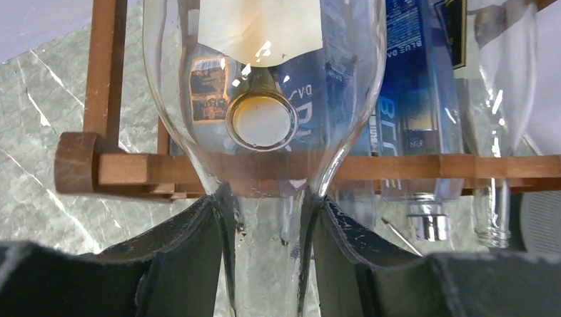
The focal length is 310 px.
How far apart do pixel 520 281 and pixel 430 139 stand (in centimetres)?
25.2

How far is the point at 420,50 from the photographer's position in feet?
0.88

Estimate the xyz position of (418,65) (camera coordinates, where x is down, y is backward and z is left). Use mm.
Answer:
(-83, -269, -122)

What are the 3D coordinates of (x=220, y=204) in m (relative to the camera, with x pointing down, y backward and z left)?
(0.017, -0.118, 0.023)

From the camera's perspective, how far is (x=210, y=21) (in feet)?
0.30

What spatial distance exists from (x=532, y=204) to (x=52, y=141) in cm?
65.1

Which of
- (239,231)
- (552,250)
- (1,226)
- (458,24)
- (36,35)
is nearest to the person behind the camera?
(239,231)

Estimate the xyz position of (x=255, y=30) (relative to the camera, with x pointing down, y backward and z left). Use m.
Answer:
(-0.039, -0.094, 0.008)

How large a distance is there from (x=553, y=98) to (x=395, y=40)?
0.41m

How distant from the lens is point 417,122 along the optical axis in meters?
0.27

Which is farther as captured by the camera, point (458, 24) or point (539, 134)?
point (539, 134)

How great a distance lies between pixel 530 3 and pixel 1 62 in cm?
62.1

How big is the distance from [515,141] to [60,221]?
52.0cm

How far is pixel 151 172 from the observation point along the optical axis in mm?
151

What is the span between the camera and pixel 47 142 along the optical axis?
1.243 feet

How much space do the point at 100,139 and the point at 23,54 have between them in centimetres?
36.1

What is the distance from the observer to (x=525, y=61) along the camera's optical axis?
31.0 centimetres

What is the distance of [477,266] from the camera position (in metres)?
0.03

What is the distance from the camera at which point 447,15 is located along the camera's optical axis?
0.31 m

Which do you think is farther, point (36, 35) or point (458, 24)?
point (36, 35)

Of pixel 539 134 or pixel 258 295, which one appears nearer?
pixel 258 295

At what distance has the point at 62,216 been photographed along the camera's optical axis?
0.37 meters

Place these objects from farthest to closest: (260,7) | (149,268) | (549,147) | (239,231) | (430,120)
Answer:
(549,147)
(430,120)
(239,231)
(260,7)
(149,268)
